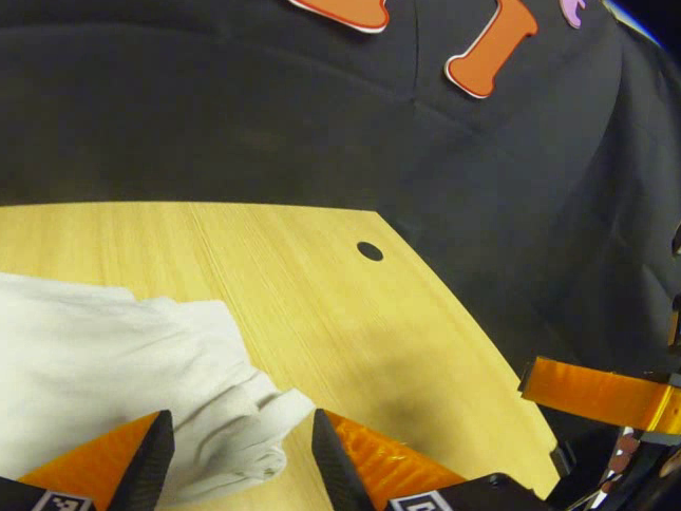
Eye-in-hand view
depth margin the point at (97, 210) over the point at (358, 411) (m): 0.055
depth at the point at (237, 44) (m): 0.325
camera-to-point at (381, 90) distance (m): 0.472
the point at (358, 411) to the point at (237, 44) dist (m): 0.505
distance from camera to the point at (273, 171) (m): 0.529
the point at (6, 102) depth value (m): 0.206
